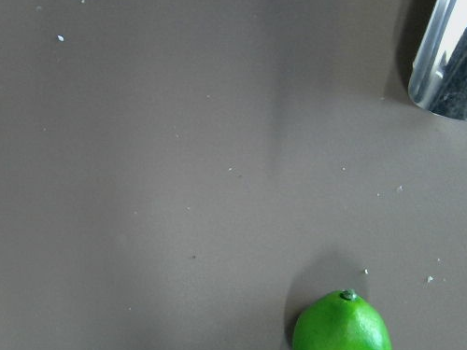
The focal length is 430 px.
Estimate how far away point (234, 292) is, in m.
0.270
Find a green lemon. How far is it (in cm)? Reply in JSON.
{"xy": [340, 341], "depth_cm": 23.2}
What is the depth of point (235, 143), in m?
0.251
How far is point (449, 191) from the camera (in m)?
0.259
